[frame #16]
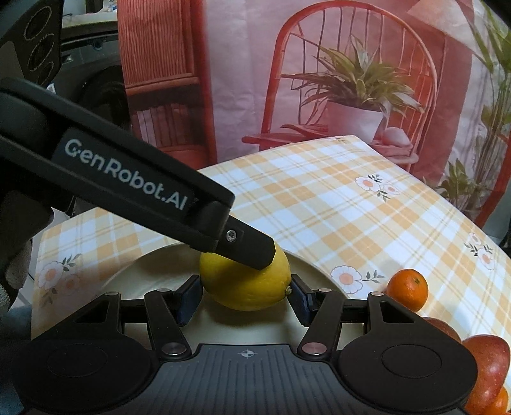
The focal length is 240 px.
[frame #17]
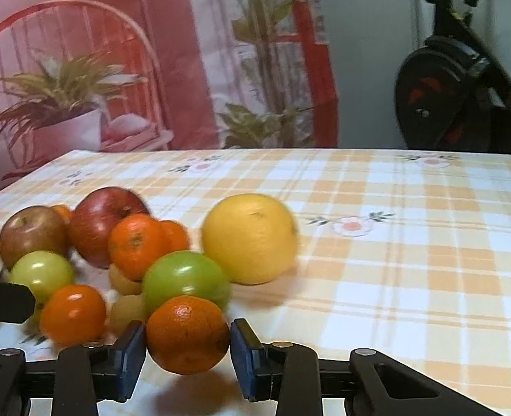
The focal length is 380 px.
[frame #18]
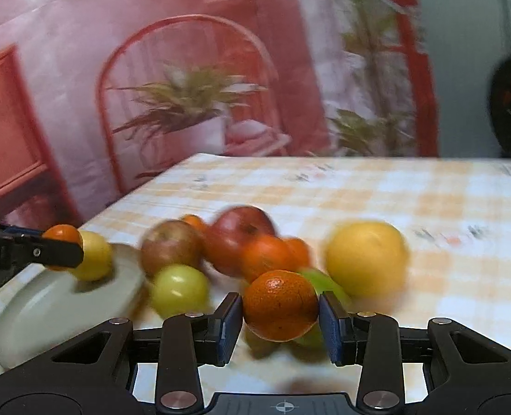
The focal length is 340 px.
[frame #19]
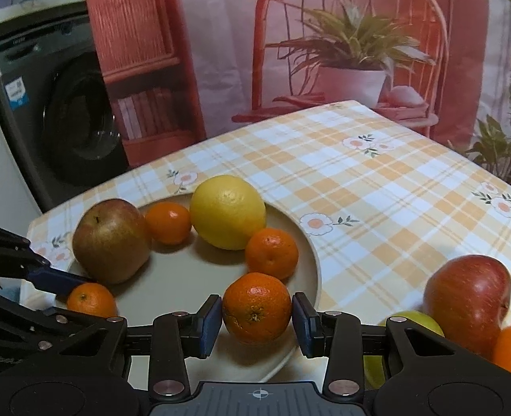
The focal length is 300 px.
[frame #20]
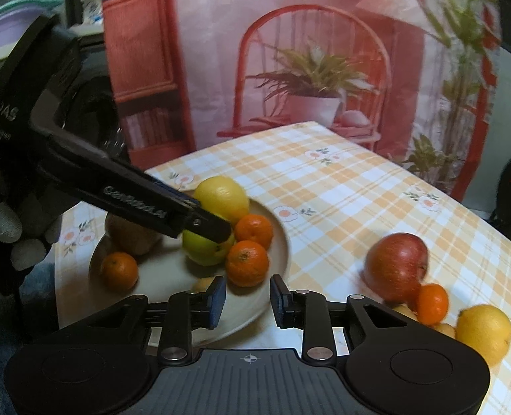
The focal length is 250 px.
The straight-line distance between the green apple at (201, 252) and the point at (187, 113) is 0.50 metres.
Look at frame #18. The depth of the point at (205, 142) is 0.77 metres.
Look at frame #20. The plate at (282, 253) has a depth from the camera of 0.22 metres.
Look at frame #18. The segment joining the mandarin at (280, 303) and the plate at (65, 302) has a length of 0.30 metres.
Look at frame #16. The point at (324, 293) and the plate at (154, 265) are 0.13 metres apart.
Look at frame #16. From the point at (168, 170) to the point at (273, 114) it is 0.49 metres.
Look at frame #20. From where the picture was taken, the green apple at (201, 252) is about 0.20 metres away.
